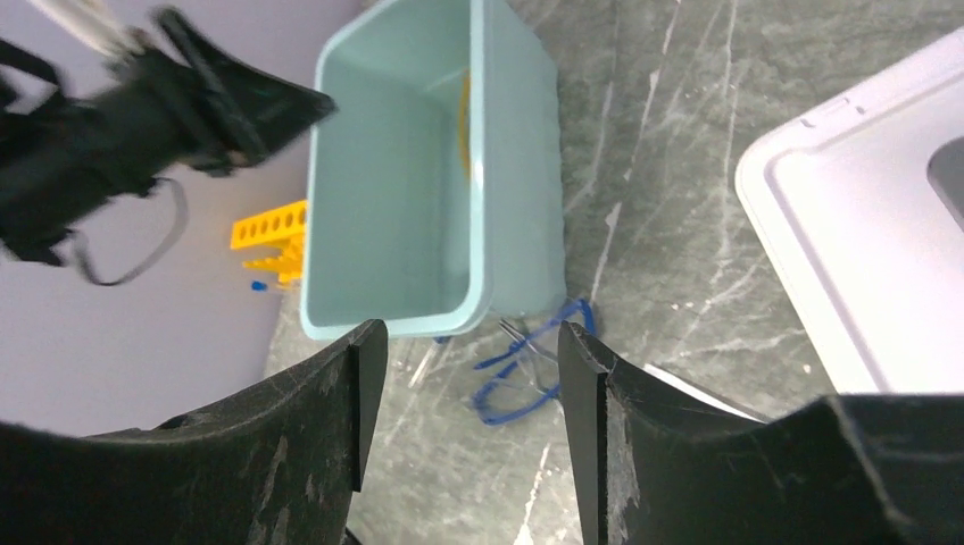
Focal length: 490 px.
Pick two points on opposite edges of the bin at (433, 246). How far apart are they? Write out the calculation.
Physical size ≈ 22.8 cm
Edges: (309, 171), (559, 163)
Size in pixels = √((559 - 309)² + (171 - 163)²) = 250 px
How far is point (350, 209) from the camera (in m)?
0.476
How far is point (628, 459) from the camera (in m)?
0.073
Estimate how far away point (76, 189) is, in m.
0.278
